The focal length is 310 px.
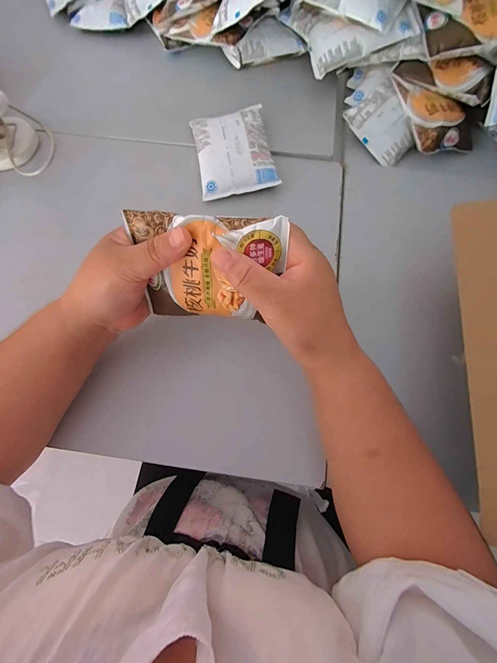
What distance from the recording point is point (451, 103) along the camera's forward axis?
399mm

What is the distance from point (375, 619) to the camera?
181mm

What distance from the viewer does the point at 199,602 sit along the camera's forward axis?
7.02 inches

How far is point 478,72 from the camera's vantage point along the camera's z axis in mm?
373

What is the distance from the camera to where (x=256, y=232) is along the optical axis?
0.738 ft

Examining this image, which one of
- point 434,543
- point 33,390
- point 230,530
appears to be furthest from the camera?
point 230,530

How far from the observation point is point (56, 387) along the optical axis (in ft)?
0.902

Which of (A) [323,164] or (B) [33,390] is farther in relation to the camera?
(A) [323,164]

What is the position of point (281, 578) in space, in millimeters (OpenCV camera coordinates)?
(23, 168, 211)

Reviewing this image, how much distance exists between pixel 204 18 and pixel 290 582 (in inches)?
26.14

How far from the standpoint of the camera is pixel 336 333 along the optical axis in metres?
0.224

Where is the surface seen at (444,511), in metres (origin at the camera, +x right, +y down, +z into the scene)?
(0.144, 0.132, 0.228)

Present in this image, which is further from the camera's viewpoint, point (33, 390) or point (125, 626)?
point (33, 390)

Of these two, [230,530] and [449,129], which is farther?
[449,129]

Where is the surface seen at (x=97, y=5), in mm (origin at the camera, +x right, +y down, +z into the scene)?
(-243, -523, 497)

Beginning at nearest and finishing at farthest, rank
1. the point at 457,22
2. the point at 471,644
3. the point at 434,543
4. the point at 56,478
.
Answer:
the point at 471,644, the point at 434,543, the point at 457,22, the point at 56,478

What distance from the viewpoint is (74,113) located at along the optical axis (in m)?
0.477

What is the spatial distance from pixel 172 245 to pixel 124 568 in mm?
221

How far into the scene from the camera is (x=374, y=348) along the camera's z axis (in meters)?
0.363

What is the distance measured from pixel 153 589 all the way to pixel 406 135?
544mm

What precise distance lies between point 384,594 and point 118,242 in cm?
30.1

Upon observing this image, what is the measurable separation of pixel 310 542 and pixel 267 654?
175 millimetres
